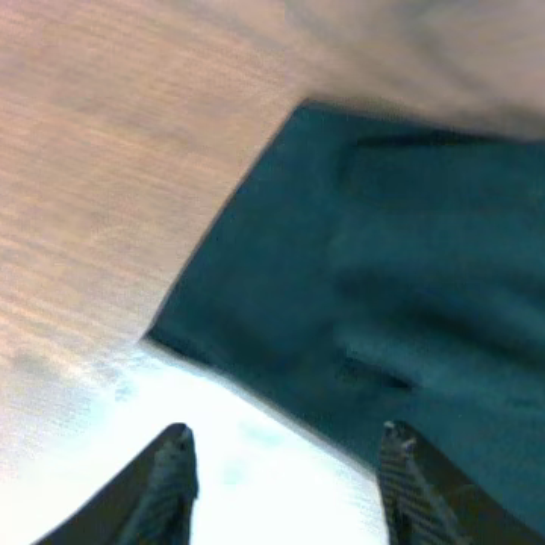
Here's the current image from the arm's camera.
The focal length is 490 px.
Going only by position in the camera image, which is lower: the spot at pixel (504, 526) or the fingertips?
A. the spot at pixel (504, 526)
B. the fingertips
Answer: A
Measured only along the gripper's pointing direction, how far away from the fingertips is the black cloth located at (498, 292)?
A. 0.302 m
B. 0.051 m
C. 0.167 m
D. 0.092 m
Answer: C
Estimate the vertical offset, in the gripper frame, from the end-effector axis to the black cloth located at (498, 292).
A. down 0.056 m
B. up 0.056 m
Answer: A
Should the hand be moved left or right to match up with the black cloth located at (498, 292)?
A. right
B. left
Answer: A
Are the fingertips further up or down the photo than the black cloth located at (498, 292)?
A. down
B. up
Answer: A
